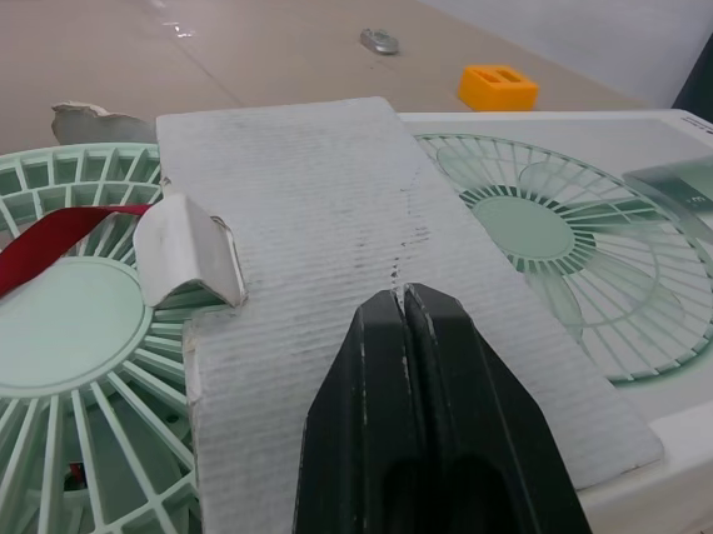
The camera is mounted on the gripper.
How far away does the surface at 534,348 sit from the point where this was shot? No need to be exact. ~11 cm
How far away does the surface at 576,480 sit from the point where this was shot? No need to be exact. ~9 cm
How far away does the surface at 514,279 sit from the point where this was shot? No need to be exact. ~12 cm
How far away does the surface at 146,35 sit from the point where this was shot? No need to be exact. ~46 cm
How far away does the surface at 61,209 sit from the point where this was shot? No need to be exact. ~13 cm
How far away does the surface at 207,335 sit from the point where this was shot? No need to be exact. ~10 cm
